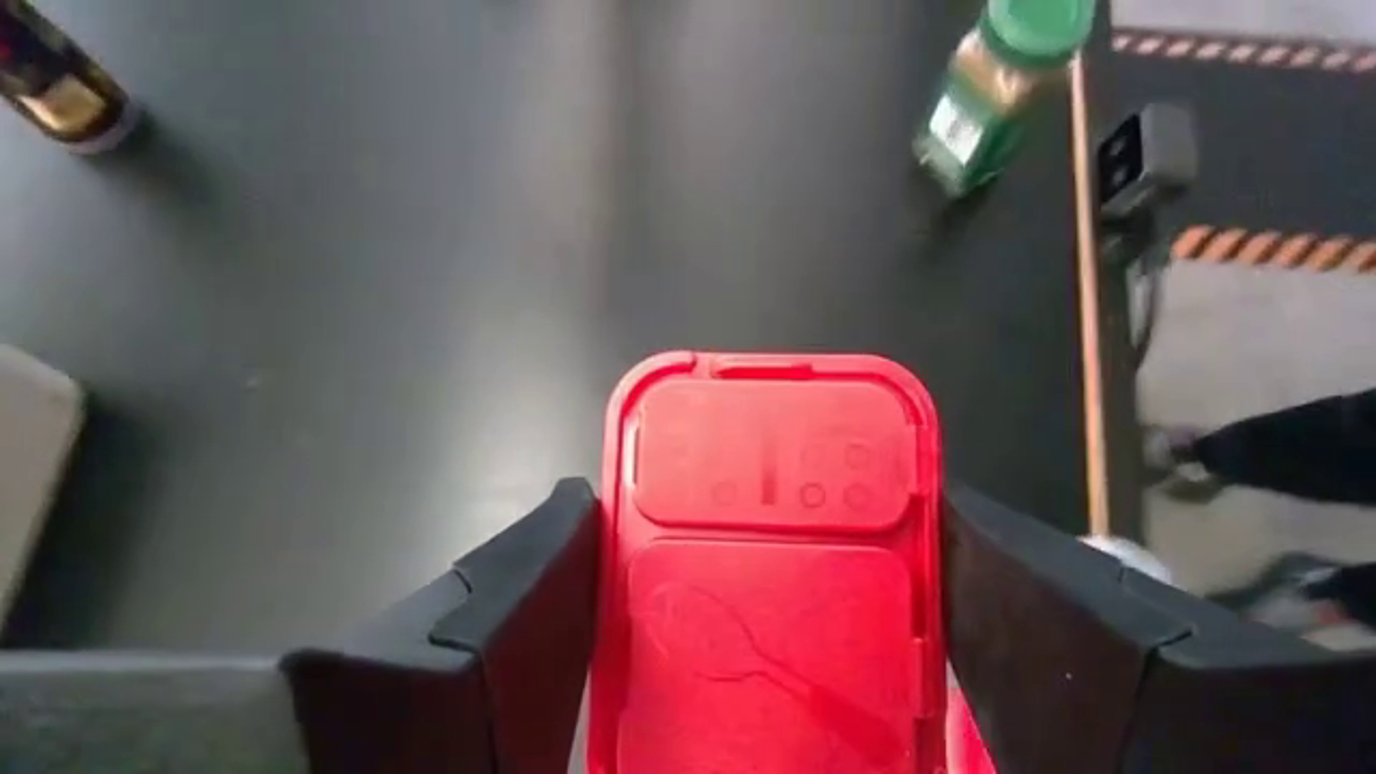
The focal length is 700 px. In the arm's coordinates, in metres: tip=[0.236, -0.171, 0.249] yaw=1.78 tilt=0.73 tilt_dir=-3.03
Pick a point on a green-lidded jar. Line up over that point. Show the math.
Green-lidded jar: at (1028, 33)
Where the gripper would land: (758, 521)
Offset right in the image ≈ 0.160 m
Offset up in the image ≈ 0.259 m
Image right, in the arm's axes = (cos(yaw), sin(yaw)) = (cos(1.78), sin(1.78)) = (-0.208, 0.978)
Image up, in the arm's axes = (-sin(yaw), cos(yaw)) = (-0.978, -0.208)
Move = offset right * image right + offset up * image up = 0.160 * (-0.208, 0.978) + 0.259 * (-0.978, -0.208) = (-0.287, 0.103) m
Goal = tip + move = (0.236, -0.171) + (-0.287, 0.103) = (-0.051, -0.068) m
Distance to move = sqrt((-0.287)^2 + 0.103^2) = 0.305 m
Already lined up (within 0.02 m)? 0.305 >= 0.02, so no
